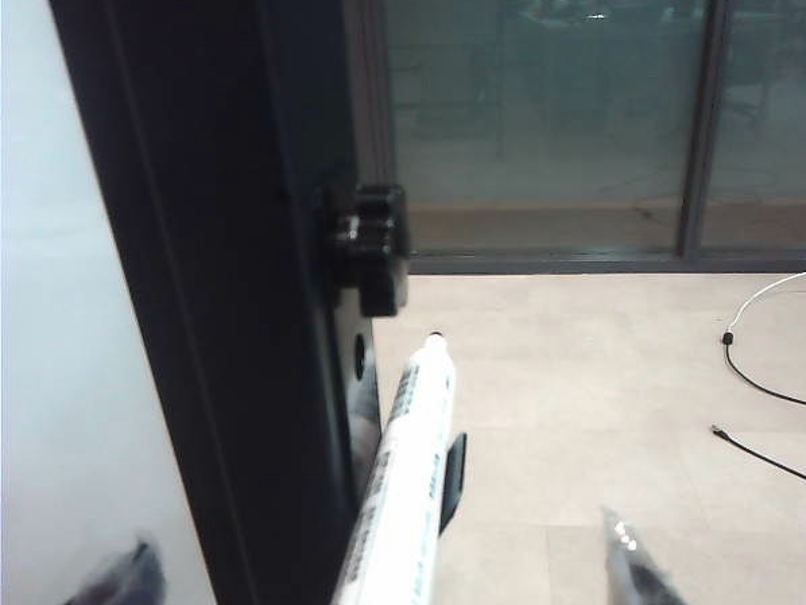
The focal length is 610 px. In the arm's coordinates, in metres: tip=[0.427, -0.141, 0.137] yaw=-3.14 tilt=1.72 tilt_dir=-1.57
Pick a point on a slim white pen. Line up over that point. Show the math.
Slim white pen: pixel (398, 510)
Going straight down, the gripper lands at: (383, 566)
Offset right in the picture ~ 0.001 m
Offset up in the picture ~ 0.012 m
Picture right, in the arm's axes = (cos(yaw), sin(yaw)) = (cos(-3.14), sin(-3.14)) = (-1.000, -0.002)
Picture up, in the arm's axes = (-sin(yaw), cos(yaw)) = (0.002, -1.000)
Move = offset right * picture right + offset up * picture up = 0.001 * (-1.000, -0.002) + 0.012 * (0.002, -1.000) = (-0.001, -0.012) m
New position = tip + move = (0.427, -0.141) + (-0.001, -0.012) = (0.426, -0.153) m
Length of the move = sqrt((-0.001)**2 + (-0.012)**2) = 0.012 m
Lined up before the move (within 0.02 m)? 0.012 < 0.02, so yes
